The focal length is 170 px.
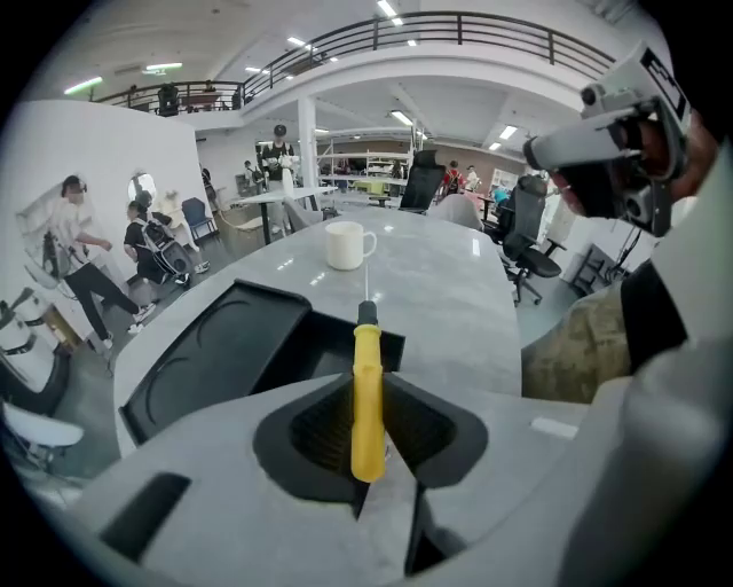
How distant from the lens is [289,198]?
2.852 feet

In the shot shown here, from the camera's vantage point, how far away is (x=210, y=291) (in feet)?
1.040

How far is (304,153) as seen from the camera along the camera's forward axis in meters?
2.772

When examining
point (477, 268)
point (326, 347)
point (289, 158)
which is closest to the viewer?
point (326, 347)

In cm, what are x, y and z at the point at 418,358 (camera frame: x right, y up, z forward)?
(7.3, -10.1, 23.4)

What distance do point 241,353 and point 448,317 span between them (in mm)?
318

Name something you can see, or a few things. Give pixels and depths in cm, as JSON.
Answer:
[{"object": "matte black rectangular plastic container", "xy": [218, 351], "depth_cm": 15.1}]

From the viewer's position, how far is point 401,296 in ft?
1.102

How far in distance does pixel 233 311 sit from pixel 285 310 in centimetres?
7.7

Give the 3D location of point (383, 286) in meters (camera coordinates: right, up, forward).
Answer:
(0.031, 0.005, 0.360)

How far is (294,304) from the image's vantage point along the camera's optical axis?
0.210m

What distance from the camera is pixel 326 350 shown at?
238 millimetres

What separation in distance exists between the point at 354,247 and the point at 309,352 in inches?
9.15

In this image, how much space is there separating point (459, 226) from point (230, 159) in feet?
20.095

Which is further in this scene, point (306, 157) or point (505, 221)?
point (306, 157)

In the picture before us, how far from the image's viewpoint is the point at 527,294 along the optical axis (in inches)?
60.27

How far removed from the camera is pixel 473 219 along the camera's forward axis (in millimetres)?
1255

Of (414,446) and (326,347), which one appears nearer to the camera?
(414,446)
